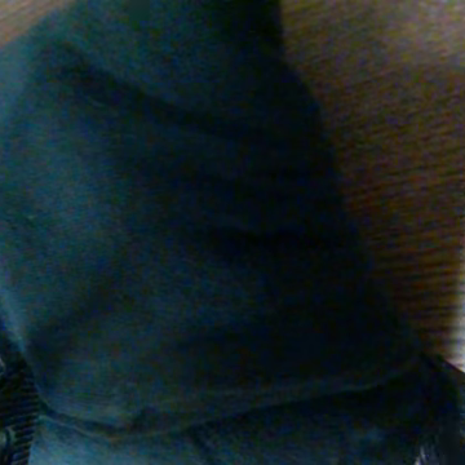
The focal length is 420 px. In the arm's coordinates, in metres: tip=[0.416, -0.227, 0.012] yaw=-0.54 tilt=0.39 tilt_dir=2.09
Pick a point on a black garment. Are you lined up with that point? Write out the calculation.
Black garment: at (84, 221)
Spot straight below the gripper: (207, 384)
Gap right in the image ~ -0.027 m
Gap up in the image ~ 0.036 m
Image right, in the arm's axes = (cos(yaw), sin(yaw)) = (cos(-0.54), sin(-0.54)) = (0.858, -0.514)
Image up, in the arm's axes = (-sin(yaw), cos(yaw)) = (0.514, 0.858)
Move = gap right * image right + gap up * image up = -0.027 * (0.858, -0.514) + 0.036 * (0.514, 0.858) = (-0.005, 0.045) m
Goal = tip + move = (0.416, -0.227) + (-0.005, 0.045) = (0.411, -0.182) m
Distance to move = sqrt((-0.005)**2 + 0.045**2) = 0.045 m
Lined up (within 0.02 m)? 0.045 >= 0.02, so no
